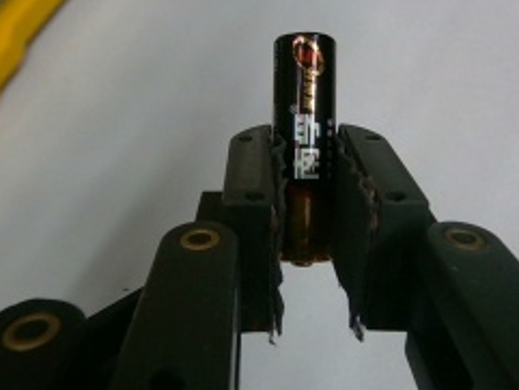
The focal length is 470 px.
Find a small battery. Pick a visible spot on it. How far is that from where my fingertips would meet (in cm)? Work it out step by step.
Where the fingertips would meet: pixel (300, 182), depth: about 11.4 cm
Small battery: pixel (302, 48), depth: about 8.9 cm
Ahead = object depth - fingertip depth = 8.9 - 11.4 = -2.5 cm
Right of the fingertips: about -0.2 cm
Down from the fingertips: about -2.7 cm
Distance = sqrt(ahead^2 + right^2 + down^2) = sqrt((-2.5)^2 + (-0.2)^2 + (-2.7)^2) = 3.7 cm
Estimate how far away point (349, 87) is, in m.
0.231
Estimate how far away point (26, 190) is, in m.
0.211
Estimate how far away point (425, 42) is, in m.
0.239
